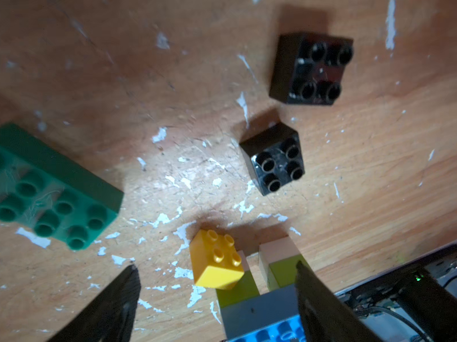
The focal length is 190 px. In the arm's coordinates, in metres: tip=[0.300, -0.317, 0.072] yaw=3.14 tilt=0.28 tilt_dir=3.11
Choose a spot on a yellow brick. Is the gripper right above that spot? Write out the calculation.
Yellow brick: at (218, 270)
Going straight down, the gripper lands at: (194, 204)
Error right in the picture ≈ 0.008 m
Error up in the picture ≈ -0.031 m
Picture right, in the arm's axes = (cos(yaw), sin(yaw)) = (cos(3.14), sin(3.14)) = (-1.000, 0.002)
Picture up, in the arm's axes = (-sin(yaw), cos(yaw)) = (-0.002, -1.000)
Move = error right * picture right + error up * picture up = 0.008 * (-1.000, 0.002) + (-0.031) * (-0.002, -1.000) = (-0.008, 0.031) m
Goal = tip + move = (0.300, -0.317) + (-0.008, 0.031) = (0.292, -0.286) m
Length of the move = sqrt((-0.008)^2 + 0.031^2) = 0.032 m
Lined up (within 0.02 m)? 0.032 >= 0.02, so no
